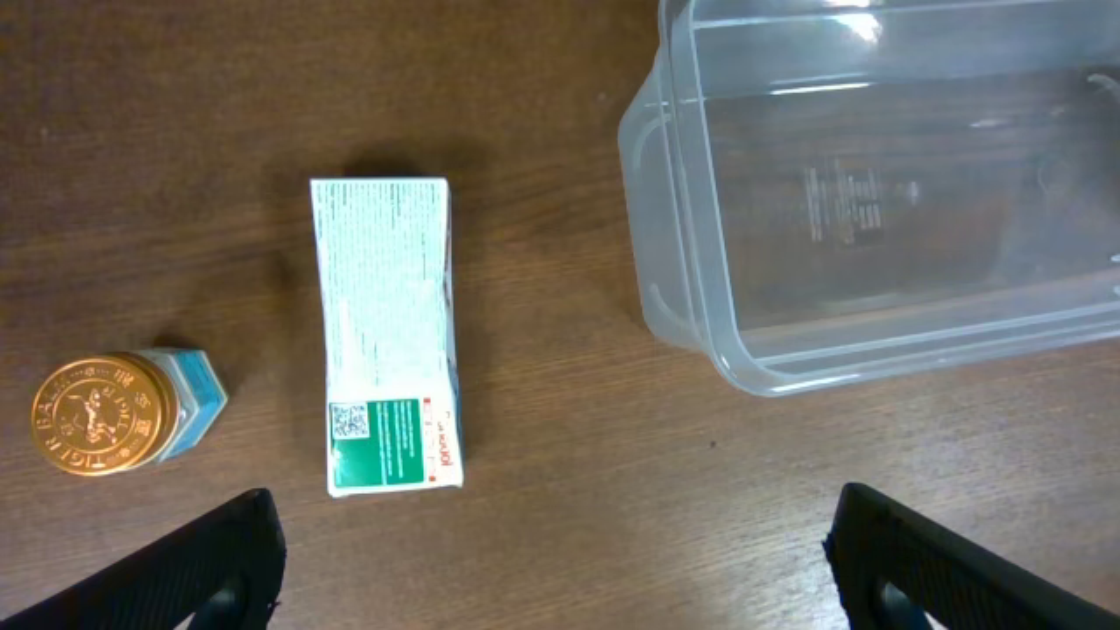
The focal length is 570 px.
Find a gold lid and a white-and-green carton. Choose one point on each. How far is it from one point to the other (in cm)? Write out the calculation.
Gold lid: pixel (98, 412), depth ≈ 17.8 cm
White-and-green carton: pixel (382, 217), depth ≈ 21.3 cm
Difference across the image ≈ 10.4 cm
Depth difference = 21.3 - 17.8 = 3.5 cm
Distance = √(difference across the image² + depth difference²) = √(10.4² + 3.5²) = 11.0 cm
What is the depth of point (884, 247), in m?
0.283
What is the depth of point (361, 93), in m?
0.244
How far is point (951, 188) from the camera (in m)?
0.290
